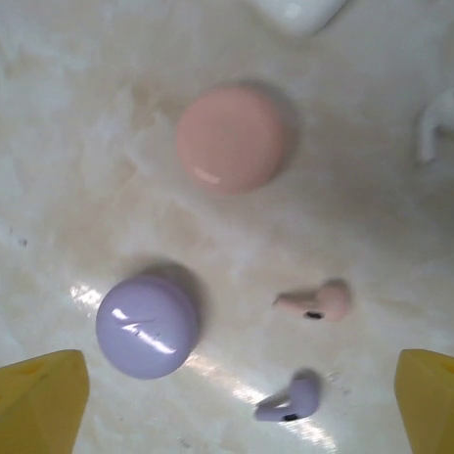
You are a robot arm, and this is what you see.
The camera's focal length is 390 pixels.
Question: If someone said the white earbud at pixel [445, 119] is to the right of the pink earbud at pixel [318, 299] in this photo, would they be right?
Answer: Yes.

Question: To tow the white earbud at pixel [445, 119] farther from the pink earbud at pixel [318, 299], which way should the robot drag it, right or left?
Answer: Right.

